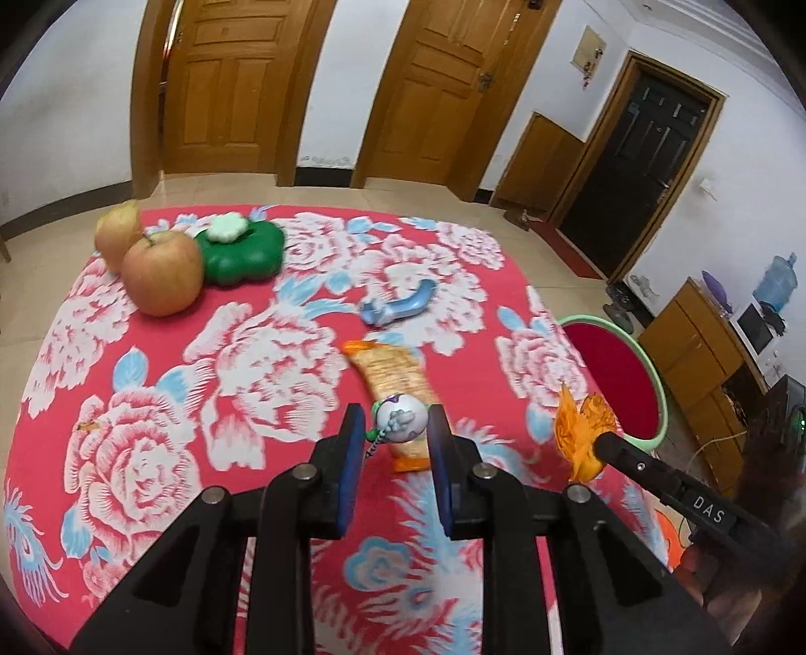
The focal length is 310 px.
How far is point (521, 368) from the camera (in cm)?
27.5
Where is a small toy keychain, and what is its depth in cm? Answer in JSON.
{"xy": [398, 417], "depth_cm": 11.9}
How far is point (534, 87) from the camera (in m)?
1.505
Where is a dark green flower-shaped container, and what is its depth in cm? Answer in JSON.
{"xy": [253, 258], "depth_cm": 24.1}
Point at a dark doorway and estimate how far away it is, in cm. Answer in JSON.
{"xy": [633, 174], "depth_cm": 177.0}
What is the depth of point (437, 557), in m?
0.145
